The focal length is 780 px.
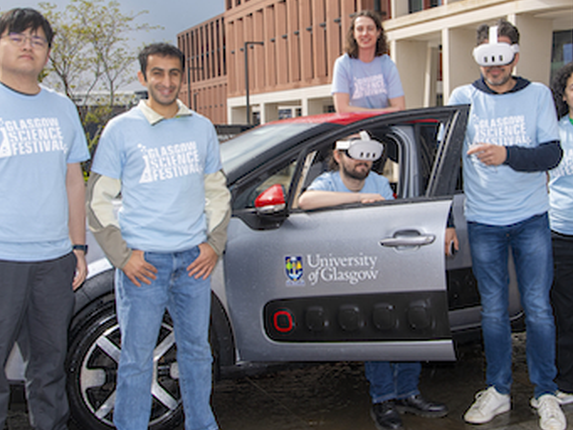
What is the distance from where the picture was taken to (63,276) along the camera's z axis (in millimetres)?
3240

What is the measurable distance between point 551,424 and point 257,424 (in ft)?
4.65

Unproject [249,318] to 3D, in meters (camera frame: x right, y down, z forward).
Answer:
(-0.16, 0.47, 3.64)

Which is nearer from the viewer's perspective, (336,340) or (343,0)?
(336,340)

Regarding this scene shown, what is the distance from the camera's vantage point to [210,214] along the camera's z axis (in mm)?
3390

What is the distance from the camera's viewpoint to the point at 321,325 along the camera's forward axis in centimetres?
357

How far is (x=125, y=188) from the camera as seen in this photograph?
10.8ft

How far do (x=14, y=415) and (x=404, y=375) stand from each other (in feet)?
6.59

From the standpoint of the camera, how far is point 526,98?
356 centimetres

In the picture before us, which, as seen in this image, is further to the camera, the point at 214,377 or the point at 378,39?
the point at 378,39

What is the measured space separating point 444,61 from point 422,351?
19884 mm

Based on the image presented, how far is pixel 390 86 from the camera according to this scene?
16.8 feet

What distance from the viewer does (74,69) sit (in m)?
18.2

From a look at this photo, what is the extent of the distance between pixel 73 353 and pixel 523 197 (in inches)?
83.5

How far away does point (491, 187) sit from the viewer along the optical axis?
359cm

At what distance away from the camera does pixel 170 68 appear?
10.8 ft

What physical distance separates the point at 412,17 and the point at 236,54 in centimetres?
3604

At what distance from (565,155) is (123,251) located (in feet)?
6.84

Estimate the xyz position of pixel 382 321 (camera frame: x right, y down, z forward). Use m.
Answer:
(0.43, 0.48, 3.51)

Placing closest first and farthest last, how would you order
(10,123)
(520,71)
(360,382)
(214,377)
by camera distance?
(10,123) → (214,377) → (360,382) → (520,71)

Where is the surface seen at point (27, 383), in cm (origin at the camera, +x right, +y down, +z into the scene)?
(-104, 68, 335)

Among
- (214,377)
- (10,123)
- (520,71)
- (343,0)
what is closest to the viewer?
(10,123)

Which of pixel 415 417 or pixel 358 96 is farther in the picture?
pixel 358 96
